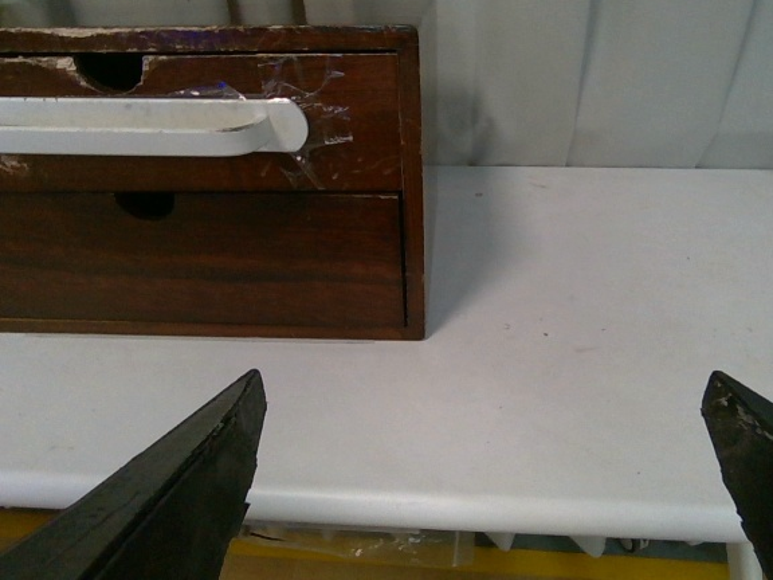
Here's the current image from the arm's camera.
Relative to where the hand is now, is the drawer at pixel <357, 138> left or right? Should be left.
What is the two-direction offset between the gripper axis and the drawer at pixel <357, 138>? It's 5.0 cm to the left and 2.2 cm down.
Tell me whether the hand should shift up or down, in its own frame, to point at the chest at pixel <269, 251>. In the end effector's frame, the vertical direction toward the chest at pixel <269, 251> is down.
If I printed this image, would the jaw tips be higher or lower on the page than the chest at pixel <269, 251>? In the image, the jaw tips appear lower than the chest at pixel <269, 251>.
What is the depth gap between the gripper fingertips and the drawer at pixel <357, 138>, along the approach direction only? 22.7 cm in the pointing direction.
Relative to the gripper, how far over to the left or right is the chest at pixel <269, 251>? 11.4 cm to the left, more or less.
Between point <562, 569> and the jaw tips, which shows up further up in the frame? The jaw tips are further up in the frame.
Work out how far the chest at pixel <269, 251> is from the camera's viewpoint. 35.1 cm or so.
